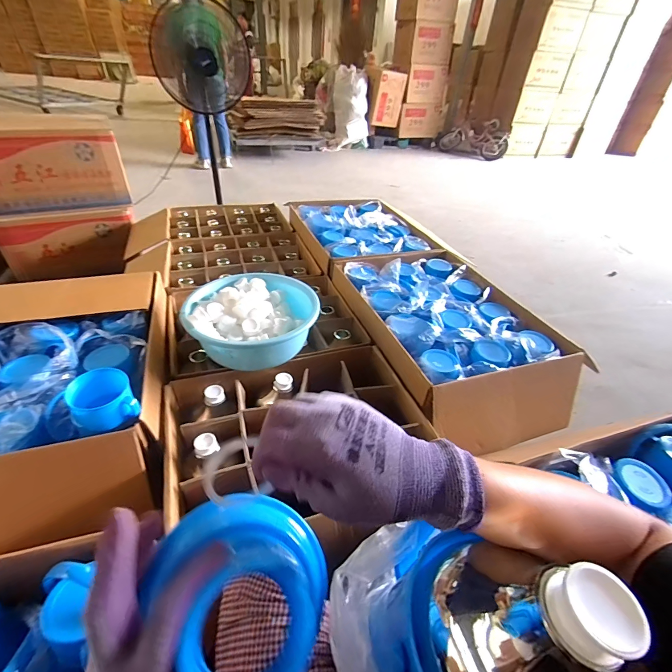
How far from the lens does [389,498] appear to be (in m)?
0.234

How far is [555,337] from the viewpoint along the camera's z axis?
3.451 ft

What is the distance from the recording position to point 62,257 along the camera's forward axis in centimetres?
184.2

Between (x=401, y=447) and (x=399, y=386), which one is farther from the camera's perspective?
(x=399, y=386)

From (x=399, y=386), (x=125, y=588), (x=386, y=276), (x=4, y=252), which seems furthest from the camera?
(x=4, y=252)

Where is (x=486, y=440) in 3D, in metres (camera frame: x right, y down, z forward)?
(0.408, 0.282, 0.946)

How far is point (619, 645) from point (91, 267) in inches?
93.35

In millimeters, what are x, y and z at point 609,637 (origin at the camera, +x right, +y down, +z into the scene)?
(143, 157, 182)

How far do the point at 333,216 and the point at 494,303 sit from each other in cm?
96.3

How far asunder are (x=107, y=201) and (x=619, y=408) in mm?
2583

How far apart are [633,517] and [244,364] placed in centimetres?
79.8

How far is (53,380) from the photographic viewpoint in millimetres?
800

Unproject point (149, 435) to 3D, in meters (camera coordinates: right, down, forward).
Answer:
(-0.404, 0.215, 0.756)

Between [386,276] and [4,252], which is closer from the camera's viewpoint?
[386,276]

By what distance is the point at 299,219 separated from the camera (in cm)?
169.3

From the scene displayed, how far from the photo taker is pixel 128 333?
3.170ft

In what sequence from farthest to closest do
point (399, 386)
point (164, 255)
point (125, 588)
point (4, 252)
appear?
point (4, 252), point (164, 255), point (399, 386), point (125, 588)

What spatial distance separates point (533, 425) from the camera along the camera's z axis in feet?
3.427

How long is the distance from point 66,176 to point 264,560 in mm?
2112

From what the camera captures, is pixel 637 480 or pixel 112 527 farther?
pixel 637 480

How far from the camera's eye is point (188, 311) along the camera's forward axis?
0.956 metres

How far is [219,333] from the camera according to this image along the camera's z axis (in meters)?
0.919

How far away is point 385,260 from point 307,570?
4.399ft
